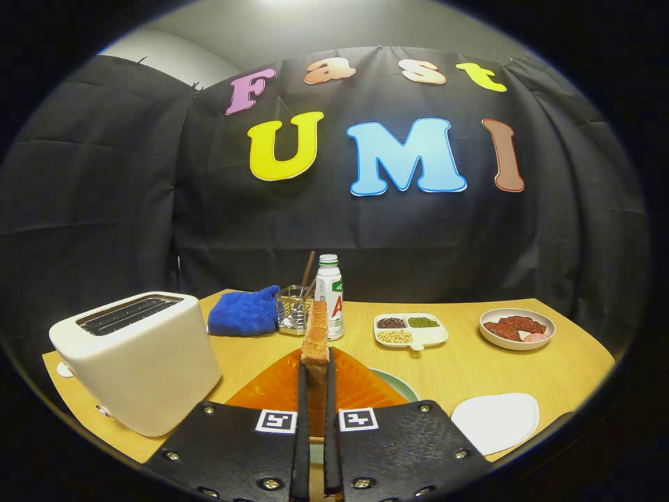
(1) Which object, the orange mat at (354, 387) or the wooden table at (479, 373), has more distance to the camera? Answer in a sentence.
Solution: Of the orange mat at (354, 387) and the wooden table at (479, 373), the more distant from the viewpoint is the wooden table.
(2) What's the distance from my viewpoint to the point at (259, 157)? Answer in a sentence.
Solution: From the viewpoint of this photo, the point at (259, 157) is 79.4 cm away.
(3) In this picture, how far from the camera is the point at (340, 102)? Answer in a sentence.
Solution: The range from the camera to the point at (340, 102) is 69.1 cm.
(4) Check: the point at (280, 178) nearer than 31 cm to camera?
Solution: no
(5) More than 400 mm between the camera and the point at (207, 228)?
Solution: yes
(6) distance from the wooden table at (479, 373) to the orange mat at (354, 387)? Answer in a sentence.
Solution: The wooden table at (479, 373) and the orange mat at (354, 387) sit about 35.5 cm from each other.
